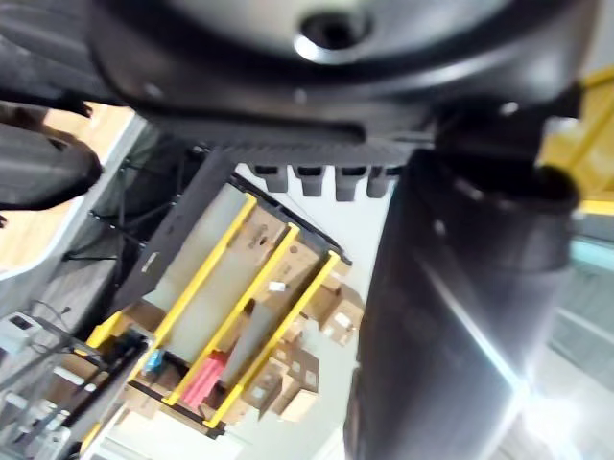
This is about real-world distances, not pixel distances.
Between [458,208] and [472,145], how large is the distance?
0.036 feet

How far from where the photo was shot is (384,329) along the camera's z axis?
0.061 meters

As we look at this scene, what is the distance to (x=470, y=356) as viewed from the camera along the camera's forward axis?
0.173ft

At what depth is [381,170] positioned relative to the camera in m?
0.099

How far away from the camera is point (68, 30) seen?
311 mm

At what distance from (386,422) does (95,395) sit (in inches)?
67.39

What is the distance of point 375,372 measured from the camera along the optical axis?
0.066m

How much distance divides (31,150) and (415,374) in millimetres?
522

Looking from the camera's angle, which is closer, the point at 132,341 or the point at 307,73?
the point at 307,73

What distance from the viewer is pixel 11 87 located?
0.299m

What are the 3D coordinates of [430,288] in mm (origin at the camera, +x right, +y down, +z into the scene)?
(20, 8, 52)

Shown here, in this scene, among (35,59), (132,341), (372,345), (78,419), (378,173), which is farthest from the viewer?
(132,341)

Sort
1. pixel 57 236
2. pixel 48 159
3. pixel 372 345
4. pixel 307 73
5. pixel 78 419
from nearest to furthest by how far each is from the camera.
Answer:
pixel 307 73 < pixel 372 345 < pixel 48 159 < pixel 57 236 < pixel 78 419

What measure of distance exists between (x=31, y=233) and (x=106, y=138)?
0.684ft

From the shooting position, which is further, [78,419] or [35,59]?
[78,419]

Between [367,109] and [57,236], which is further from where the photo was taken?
[57,236]

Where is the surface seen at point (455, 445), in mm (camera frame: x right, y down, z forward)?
(28, 42, 60)

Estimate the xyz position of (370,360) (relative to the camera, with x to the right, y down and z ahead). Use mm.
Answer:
(12, 27, 67)

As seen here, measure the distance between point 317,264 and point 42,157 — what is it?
1.826 meters

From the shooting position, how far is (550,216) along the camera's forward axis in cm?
4.4

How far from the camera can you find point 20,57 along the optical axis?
28.5 cm

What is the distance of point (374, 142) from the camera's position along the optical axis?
57mm
